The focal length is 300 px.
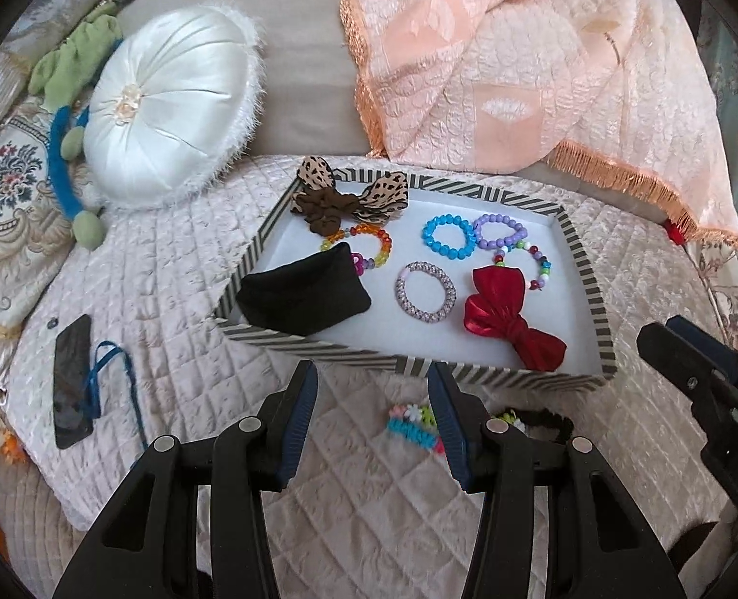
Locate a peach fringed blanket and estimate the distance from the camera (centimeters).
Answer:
[545,89], 28.6 centimeters

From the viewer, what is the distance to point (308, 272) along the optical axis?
224 millimetres

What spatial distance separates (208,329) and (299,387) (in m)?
0.196

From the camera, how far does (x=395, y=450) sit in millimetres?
185

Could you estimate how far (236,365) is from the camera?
8.90 inches

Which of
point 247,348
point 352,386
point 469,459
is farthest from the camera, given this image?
point 247,348

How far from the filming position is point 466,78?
1.053 ft

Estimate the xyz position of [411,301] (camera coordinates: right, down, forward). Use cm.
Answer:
(3.7, 0.2, 25.8)

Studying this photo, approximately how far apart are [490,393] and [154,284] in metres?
0.357

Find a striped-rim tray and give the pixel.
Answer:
(583,268)

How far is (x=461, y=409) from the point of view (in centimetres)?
8.5

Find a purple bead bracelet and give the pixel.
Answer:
(501, 229)

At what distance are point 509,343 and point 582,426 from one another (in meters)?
0.100

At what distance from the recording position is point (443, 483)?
0.168 metres

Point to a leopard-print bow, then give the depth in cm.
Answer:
(386, 197), 31.5 cm

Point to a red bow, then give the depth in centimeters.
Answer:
[511,316], 22.6 centimeters

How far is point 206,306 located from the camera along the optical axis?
0.263 metres

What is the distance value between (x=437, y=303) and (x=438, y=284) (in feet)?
0.071

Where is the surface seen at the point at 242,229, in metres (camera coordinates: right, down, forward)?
(-0.153, -0.085, 0.332)

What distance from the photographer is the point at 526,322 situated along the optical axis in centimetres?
22.1

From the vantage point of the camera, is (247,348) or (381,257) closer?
(247,348)

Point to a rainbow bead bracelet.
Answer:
[370,246]

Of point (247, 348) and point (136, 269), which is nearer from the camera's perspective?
point (247, 348)
